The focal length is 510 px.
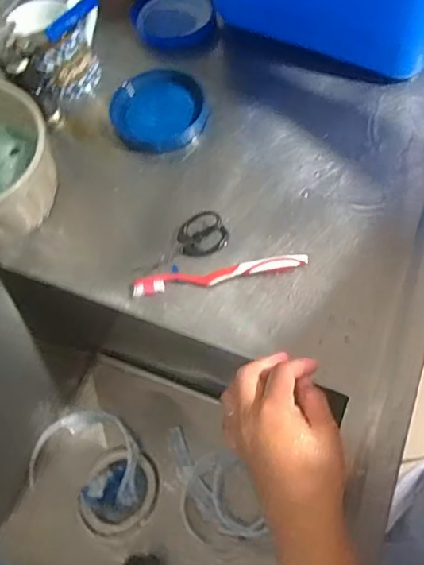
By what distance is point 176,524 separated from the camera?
2.743 feet

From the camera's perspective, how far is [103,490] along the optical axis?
865mm

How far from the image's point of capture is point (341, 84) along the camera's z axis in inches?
25.74

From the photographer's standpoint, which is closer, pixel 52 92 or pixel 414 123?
pixel 414 123

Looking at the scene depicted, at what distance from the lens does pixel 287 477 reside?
357 millimetres

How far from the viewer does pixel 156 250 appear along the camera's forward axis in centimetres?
60.4

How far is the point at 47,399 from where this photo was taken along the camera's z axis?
940 mm

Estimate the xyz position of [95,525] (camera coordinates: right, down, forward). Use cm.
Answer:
(-16.1, 34.5, 85.2)

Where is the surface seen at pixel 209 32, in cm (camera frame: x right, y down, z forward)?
(-0.4, -36.6, 70.7)

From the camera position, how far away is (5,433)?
0.90 m

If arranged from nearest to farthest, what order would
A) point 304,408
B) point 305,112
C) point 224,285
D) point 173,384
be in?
point 304,408, point 224,285, point 305,112, point 173,384

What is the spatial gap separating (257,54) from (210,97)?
0.363ft

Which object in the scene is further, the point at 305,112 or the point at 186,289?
the point at 305,112

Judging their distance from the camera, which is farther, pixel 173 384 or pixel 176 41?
pixel 173 384

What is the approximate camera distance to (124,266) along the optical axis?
1.968ft

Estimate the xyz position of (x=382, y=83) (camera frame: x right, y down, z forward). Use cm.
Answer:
(23.2, -27.2, 63.9)

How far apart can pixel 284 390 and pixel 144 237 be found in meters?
0.29

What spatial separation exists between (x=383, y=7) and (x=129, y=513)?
0.80 metres

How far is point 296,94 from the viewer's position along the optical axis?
2.147 feet

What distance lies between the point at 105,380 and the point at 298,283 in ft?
1.55

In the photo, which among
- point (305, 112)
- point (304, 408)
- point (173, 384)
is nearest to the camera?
point (304, 408)

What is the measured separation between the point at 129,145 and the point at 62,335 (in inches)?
15.84

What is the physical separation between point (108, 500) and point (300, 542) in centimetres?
57.8
